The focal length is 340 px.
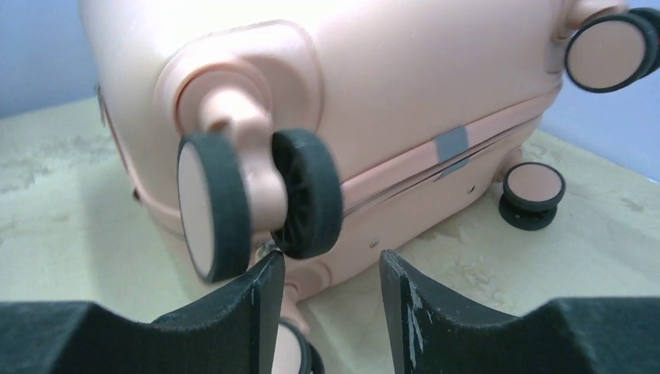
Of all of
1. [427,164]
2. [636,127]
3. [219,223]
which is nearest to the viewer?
[219,223]

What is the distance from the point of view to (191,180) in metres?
0.12

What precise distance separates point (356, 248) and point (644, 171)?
1.257 feet

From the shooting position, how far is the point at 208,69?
147 mm

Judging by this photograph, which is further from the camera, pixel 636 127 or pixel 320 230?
pixel 636 127

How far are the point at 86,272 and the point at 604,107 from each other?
0.63 m

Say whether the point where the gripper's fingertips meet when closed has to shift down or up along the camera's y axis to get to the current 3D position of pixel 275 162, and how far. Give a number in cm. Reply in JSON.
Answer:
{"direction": "up", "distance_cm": 4.8}

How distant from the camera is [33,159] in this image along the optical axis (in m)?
0.51

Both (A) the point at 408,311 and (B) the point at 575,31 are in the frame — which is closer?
(A) the point at 408,311

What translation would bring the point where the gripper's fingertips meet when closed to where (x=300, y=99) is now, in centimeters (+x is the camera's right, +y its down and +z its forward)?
(-1.6, -8.3, 2.9)

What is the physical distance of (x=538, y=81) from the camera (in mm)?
277

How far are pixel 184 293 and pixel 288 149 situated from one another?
248 mm

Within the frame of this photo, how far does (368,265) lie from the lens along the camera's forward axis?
32.3 cm

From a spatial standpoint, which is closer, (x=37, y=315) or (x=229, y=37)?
(x=37, y=315)

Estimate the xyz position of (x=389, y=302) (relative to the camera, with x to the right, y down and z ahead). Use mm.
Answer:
(16, 33, 101)

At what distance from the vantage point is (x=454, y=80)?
0.23 meters

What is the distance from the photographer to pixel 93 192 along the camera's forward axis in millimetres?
441

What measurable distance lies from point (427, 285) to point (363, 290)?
0.23m

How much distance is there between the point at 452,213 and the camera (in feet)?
1.18

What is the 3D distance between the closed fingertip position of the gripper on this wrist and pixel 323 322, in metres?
0.16

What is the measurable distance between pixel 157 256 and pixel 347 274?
0.20 metres

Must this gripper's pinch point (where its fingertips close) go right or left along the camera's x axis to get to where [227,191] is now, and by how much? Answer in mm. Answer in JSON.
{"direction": "left", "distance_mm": 33}

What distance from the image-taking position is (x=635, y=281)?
12.00 inches

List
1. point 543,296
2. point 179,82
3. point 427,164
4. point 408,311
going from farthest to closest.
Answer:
point 543,296
point 427,164
point 179,82
point 408,311

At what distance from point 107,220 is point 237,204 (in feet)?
1.23

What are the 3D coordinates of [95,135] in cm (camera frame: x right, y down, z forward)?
(-40.2, -9.3, 55.7)

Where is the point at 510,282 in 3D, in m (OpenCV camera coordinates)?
(0.162, 0.085, 0.311)
